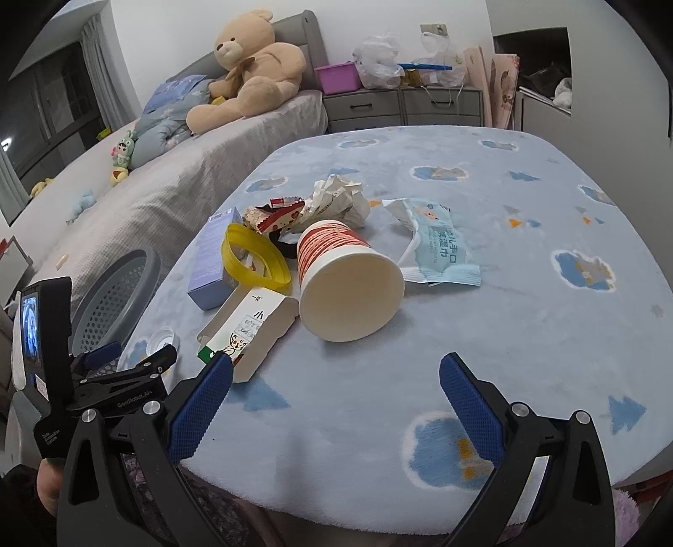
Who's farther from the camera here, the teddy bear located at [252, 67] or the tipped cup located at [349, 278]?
The teddy bear

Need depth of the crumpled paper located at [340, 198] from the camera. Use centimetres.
Approx. 23.2 cm

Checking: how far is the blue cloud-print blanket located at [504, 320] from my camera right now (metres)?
Approx. 0.167 m

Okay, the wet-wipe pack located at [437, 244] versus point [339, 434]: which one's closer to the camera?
Point [339, 434]

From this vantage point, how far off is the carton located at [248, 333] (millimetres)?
Approx. 179 mm

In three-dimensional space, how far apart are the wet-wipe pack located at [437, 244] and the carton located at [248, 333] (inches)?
Approx. 6.3 in

